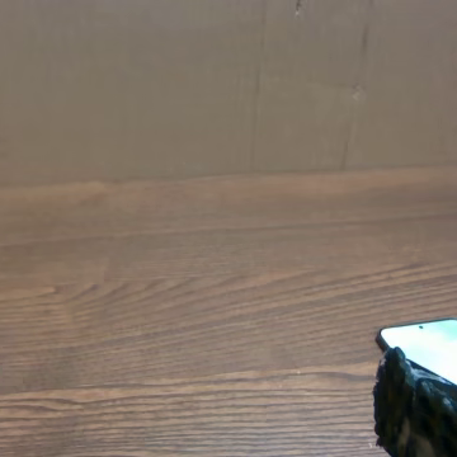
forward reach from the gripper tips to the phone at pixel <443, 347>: 17.3 centimetres
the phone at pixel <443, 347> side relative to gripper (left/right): right
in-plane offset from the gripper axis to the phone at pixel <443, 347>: 19.8 centimetres to the right, then 14.8 centimetres down
